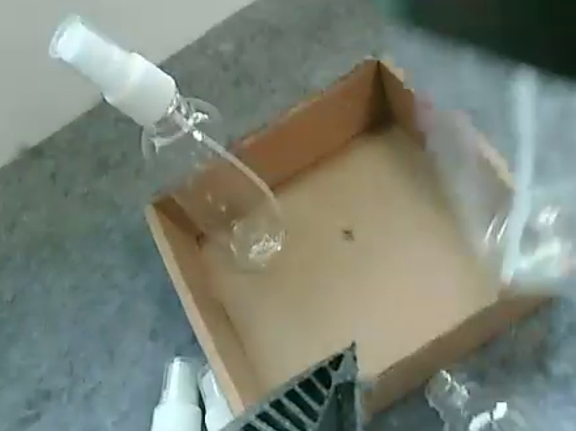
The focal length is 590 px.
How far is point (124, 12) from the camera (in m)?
0.40
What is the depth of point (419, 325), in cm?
28.2
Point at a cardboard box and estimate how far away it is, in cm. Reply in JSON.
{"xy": [376, 271], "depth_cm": 30.4}
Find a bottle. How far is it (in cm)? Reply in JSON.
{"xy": [184, 139], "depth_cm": 24.8}
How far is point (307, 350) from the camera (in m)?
0.29
